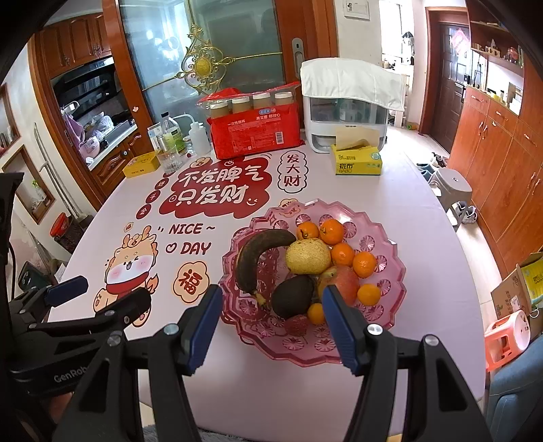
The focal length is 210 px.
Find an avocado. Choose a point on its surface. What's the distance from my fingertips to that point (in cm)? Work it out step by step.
Where the fingertips would meet: at (273, 291), depth: about 12.9 cm
Avocado: at (291, 296), depth: about 27.8 cm
Ahead = object depth - fingertip depth = 27.8 - 12.9 = 14.9 cm
Right of the fingertips: about 2.6 cm
Down from the fingertips: about 5.1 cm
Total distance = sqrt(ahead^2 + right^2 + down^2) = sqrt(14.9^2 + 2.6^2 + 5.1^2) = 16.0 cm
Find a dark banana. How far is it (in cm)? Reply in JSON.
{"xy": [272, 238], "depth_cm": 33.9}
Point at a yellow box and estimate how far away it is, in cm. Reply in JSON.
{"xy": [355, 160], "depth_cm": 48.5}
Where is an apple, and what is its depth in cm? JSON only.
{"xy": [342, 276], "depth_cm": 27.9}
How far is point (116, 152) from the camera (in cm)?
128.8
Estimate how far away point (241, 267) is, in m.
0.30
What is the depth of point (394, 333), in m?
0.26
